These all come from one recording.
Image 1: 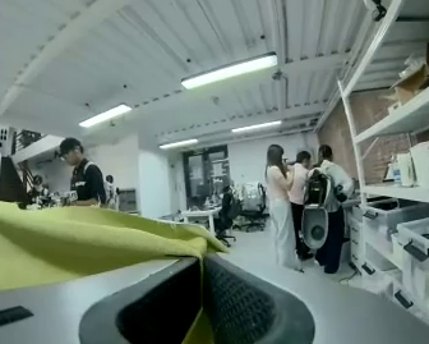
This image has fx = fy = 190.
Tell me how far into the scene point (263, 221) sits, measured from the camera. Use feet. 17.3 ft
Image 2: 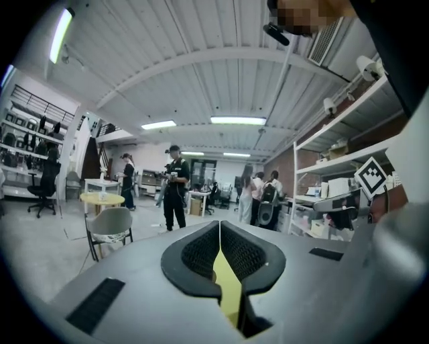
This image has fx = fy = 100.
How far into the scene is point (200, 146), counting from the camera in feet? 16.8 ft
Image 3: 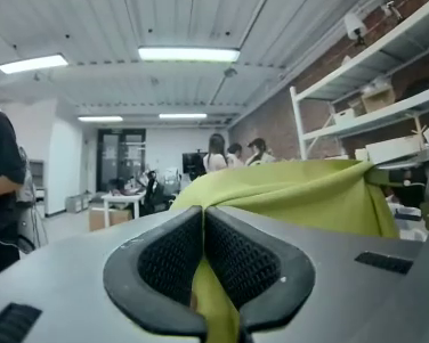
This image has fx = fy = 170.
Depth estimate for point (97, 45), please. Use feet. 5.4 ft
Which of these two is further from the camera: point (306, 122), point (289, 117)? Point (289, 117)
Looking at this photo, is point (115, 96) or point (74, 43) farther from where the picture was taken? Point (115, 96)
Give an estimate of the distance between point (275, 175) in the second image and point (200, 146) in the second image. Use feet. 13.0 ft
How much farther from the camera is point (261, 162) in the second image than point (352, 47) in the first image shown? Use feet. 9.6 ft
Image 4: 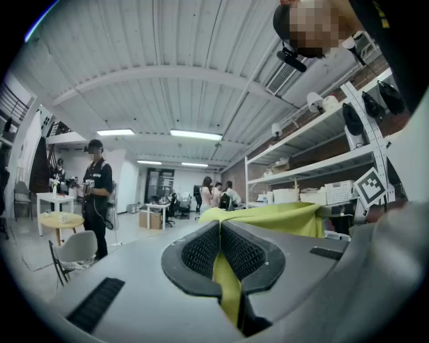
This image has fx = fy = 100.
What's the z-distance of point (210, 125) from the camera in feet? 8.3 ft
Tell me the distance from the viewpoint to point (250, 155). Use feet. 11.0 ft
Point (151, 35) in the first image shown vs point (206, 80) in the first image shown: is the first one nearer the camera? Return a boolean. True
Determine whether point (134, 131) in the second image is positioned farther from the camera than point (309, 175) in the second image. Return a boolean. True
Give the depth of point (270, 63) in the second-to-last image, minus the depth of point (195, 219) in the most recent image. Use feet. -5.5 ft
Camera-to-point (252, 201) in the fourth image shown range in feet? 9.6 ft
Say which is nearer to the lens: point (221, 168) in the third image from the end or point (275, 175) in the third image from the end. Point (275, 175) in the third image from the end
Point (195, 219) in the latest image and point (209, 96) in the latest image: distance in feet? 14.9 ft
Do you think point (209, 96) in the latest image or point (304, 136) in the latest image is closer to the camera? Point (304, 136) in the latest image
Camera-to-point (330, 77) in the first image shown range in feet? 10.2 ft
